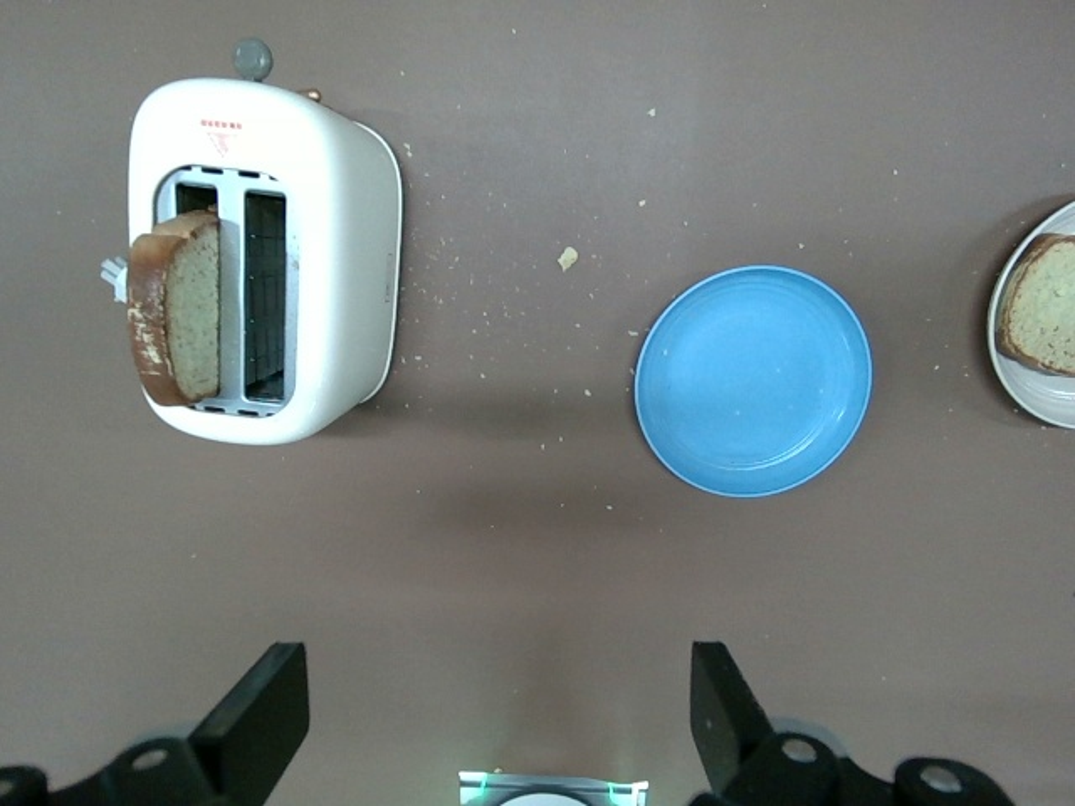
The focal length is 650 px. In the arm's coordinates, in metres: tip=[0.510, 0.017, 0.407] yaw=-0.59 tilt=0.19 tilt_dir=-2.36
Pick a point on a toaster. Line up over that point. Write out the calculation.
Toaster: at (299, 183)
Going straight down, the gripper lands at: (548, 353)
Offset right in the image ≈ -0.139 m
Offset up in the image ≈ 0.133 m
Image right, in the arm's axes = (cos(yaw), sin(yaw)) = (cos(-0.59), sin(-0.59)) = (0.831, -0.556)
Image up, in the arm's axes = (-sin(yaw), cos(yaw)) = (0.556, 0.831)
Move = offset right · image right + offset up · image up = -0.139 · (0.831, -0.556) + 0.133 · (0.556, 0.831) = (-0.042, 0.188) m
Goal = tip + move = (0.510, 0.017) + (-0.042, 0.188) = (0.468, 0.205) m
Distance to move = √((-0.042)² + 0.188²) = 0.193 m
Lined up to begin with (within 0.02 m)? 0.193 ≥ 0.02, so no
